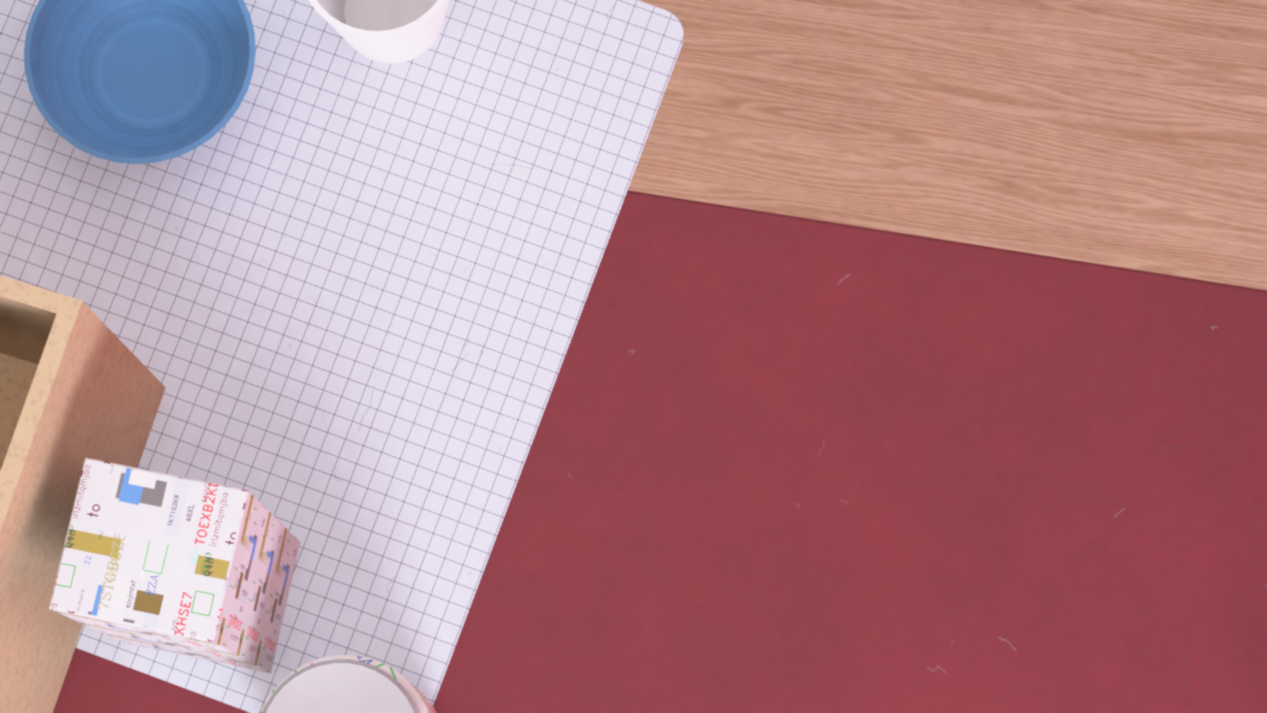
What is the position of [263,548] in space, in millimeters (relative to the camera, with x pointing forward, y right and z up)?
(1280, -171, -89)

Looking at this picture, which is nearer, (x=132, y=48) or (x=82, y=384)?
(x=82, y=384)

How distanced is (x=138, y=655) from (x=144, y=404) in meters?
0.126

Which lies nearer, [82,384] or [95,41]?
[82,384]

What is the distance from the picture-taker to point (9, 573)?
1.213 meters

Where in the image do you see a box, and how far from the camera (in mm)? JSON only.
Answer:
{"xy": [176, 565], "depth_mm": 1197}

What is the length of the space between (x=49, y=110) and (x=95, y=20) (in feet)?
0.208

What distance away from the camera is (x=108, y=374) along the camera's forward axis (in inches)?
50.42

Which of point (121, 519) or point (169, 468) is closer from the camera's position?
point (121, 519)

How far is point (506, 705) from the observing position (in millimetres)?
1384

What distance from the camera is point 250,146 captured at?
143.4 centimetres

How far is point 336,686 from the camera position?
127.3 cm

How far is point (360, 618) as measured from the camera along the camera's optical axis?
1390 millimetres

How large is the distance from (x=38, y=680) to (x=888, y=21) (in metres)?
1.291

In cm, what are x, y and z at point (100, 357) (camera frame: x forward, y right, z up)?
(125.6, -24.2, -0.1)

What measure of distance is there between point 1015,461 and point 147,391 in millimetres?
437

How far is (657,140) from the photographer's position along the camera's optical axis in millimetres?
2408

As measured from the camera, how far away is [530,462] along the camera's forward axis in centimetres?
140.6
